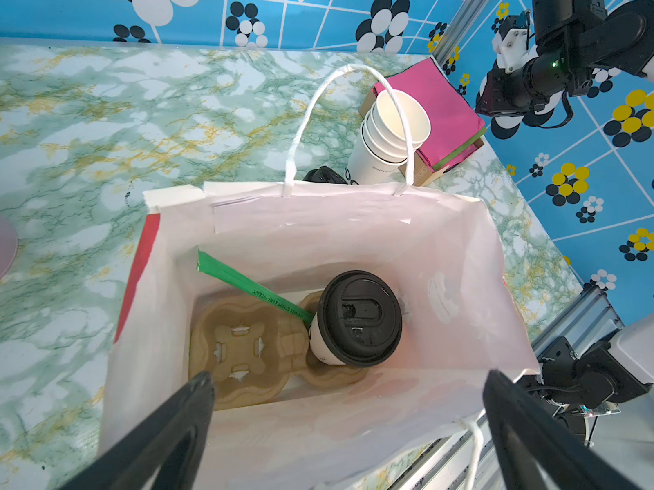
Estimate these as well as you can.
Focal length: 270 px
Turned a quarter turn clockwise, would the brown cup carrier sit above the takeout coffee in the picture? yes
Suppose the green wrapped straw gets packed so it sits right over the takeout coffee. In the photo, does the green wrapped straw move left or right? right
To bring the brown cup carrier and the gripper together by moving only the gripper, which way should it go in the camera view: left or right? left
